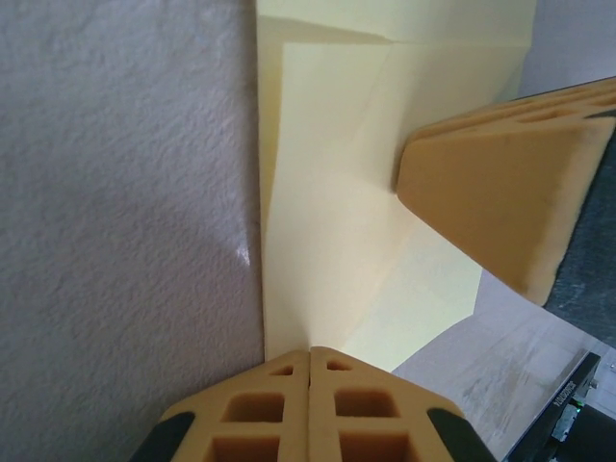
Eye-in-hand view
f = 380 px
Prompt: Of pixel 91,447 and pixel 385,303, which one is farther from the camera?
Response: pixel 385,303

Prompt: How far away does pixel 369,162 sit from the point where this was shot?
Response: 8.5 cm

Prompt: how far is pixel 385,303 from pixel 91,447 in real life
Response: 7.6 cm

